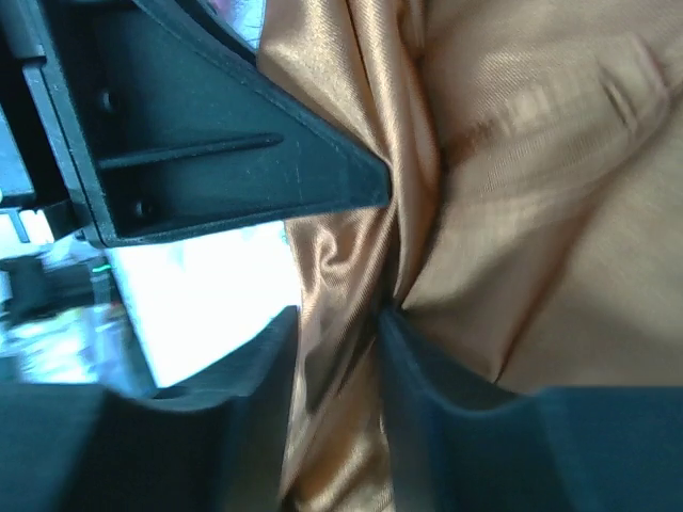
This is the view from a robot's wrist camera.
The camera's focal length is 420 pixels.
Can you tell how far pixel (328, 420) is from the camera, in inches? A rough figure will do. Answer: About 6 in.
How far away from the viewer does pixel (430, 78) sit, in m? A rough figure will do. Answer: About 0.13 m.
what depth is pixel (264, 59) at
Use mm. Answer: About 124 mm.
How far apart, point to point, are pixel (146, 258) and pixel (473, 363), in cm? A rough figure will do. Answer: About 38 cm.
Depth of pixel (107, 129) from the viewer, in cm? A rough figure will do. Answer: About 11 cm.
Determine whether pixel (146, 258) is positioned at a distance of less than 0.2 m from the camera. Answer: No.
